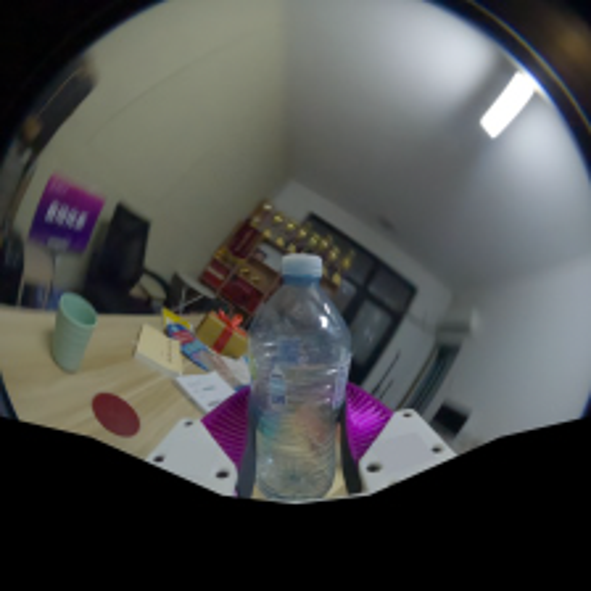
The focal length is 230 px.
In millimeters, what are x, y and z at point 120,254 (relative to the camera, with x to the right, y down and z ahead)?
(-1241, -278, 1241)

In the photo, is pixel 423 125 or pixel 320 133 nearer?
pixel 423 125

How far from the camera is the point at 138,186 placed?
1.329 meters

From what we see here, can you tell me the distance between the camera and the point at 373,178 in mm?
2577

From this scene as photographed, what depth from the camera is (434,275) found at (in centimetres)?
373.0

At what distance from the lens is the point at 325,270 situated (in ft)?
11.395

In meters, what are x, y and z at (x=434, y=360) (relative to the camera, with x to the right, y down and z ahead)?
(2.514, 1.210, 3.561)

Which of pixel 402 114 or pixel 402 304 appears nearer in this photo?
pixel 402 114

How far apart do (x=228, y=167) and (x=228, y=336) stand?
208.5 centimetres

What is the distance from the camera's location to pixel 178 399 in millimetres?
431

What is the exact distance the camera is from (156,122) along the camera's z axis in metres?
1.024

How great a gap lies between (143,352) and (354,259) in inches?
143.62

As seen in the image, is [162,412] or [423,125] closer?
[162,412]

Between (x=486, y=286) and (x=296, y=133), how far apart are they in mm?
3693

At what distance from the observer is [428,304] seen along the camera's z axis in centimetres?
374.2

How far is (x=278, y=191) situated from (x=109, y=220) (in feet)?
9.739

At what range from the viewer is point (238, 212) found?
3099 mm
